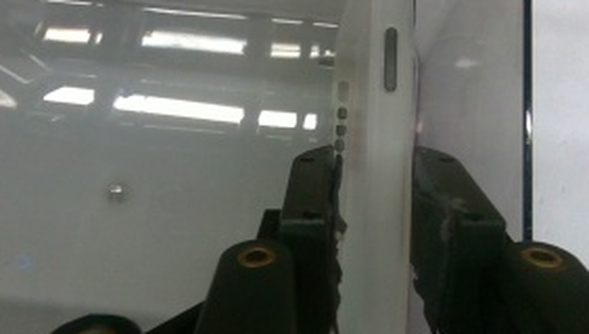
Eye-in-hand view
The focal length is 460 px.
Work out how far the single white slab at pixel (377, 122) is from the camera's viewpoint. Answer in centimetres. 8.7 cm
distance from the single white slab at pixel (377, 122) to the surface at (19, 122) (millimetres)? 162 mm
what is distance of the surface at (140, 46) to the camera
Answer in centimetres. 19.3 cm
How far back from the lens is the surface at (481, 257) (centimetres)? 7.2 cm
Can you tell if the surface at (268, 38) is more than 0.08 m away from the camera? Yes
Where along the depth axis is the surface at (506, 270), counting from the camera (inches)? 2.7 in
